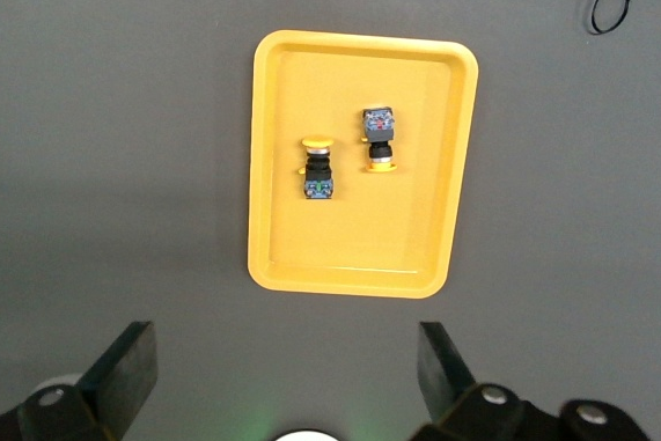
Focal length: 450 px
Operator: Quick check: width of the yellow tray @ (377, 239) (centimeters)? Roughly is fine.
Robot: 26 centimeters
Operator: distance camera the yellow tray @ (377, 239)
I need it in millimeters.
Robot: 610 millimeters
